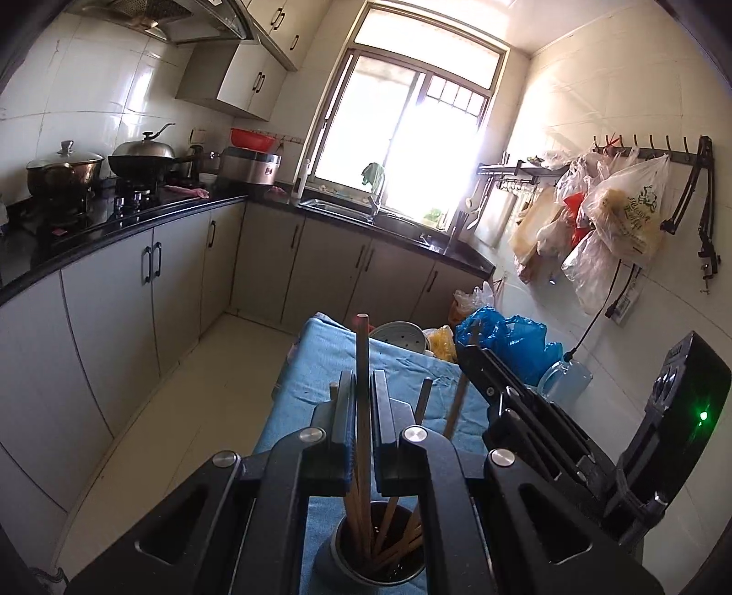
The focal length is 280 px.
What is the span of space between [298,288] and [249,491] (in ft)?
5.182

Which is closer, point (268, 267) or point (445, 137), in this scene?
point (268, 267)

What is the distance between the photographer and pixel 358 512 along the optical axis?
16.7cm

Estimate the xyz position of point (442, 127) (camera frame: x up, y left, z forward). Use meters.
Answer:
(1.317, -0.581, 1.719)

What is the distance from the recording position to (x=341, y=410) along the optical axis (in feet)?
0.308

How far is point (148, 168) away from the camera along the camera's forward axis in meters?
0.721

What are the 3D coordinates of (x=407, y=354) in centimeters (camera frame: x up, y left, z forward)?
(-10.7, -9.8, 61.6)

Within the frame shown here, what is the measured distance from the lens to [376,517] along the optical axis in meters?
0.190

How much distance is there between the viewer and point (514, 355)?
31.54 inches

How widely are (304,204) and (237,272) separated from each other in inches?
22.27

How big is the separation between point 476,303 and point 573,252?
0.630m

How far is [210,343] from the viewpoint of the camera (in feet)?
4.540

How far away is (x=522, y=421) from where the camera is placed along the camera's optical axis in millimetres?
102

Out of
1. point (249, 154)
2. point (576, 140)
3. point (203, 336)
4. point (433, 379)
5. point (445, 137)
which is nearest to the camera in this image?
point (433, 379)

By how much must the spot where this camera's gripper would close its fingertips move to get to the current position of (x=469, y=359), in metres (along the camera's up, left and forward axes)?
(0.001, -0.068, 0.038)

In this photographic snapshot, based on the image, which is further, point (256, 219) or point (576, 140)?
point (256, 219)

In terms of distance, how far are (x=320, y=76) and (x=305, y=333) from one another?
1930 mm

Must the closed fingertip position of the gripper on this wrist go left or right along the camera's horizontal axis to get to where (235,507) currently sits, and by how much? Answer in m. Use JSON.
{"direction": "left", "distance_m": 0.034}

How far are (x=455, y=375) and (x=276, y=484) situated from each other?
604mm

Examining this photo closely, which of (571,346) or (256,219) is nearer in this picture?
(571,346)

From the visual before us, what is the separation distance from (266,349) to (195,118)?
1491 mm

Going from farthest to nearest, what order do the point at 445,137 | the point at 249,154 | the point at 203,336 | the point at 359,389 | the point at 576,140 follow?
the point at 445,137 > the point at 203,336 > the point at 249,154 > the point at 576,140 > the point at 359,389

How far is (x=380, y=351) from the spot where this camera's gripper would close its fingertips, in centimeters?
47.1

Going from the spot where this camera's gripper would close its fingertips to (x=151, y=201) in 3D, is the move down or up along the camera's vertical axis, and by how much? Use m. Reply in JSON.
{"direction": "up", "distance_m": 0.431}

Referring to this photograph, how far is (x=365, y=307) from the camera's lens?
1619 millimetres

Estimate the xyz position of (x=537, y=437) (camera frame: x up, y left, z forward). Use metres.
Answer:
(-0.057, -0.076, 0.095)

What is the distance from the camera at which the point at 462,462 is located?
6.9 centimetres
